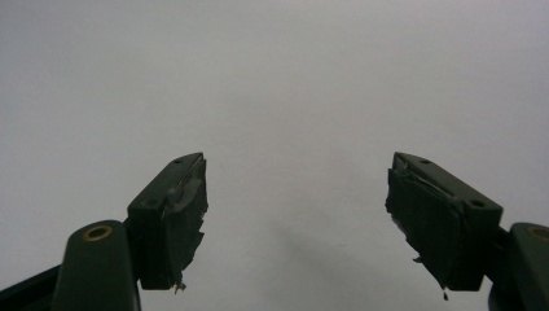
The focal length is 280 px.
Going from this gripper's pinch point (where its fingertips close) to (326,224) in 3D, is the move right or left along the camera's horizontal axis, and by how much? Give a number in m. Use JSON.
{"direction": "right", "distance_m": 0.020}

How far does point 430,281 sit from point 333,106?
0.388 feet

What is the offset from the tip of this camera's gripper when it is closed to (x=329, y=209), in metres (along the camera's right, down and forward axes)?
(0.022, 0.024, 0.045)

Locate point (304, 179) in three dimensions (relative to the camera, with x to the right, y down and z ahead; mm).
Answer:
(18, 14, 166)

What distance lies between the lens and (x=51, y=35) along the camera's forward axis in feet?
0.706

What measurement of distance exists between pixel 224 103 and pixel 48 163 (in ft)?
0.360

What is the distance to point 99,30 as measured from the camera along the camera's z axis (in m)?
0.222

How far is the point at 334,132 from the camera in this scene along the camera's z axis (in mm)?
185

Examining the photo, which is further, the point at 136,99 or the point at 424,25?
the point at 424,25

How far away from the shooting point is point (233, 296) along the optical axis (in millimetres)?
133

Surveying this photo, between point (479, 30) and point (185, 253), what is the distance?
0.311 meters

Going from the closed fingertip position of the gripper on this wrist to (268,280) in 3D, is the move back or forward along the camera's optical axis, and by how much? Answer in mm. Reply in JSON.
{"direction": "forward", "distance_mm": 25}

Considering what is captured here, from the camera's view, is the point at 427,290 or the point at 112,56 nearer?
the point at 427,290

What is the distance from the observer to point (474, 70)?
0.745 feet

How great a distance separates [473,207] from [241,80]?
16.9 cm

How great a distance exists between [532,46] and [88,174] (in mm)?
363

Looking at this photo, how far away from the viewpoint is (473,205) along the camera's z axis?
0.222 feet

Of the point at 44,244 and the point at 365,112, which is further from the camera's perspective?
the point at 365,112

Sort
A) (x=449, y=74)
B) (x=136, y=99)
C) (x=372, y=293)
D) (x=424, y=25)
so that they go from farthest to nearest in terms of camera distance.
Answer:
(x=424, y=25) > (x=449, y=74) > (x=136, y=99) > (x=372, y=293)

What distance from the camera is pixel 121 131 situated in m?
0.177

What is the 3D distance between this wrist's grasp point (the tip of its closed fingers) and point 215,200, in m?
0.063

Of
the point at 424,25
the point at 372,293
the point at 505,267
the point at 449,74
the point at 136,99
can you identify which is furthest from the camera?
the point at 424,25

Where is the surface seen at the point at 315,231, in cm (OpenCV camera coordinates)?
(2.2, 4.1, 15.1)

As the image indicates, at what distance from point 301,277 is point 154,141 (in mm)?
117

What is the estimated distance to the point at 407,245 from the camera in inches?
5.86

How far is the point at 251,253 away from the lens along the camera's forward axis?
5.64 inches

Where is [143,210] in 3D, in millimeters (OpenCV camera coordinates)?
(-31, 13, 67)
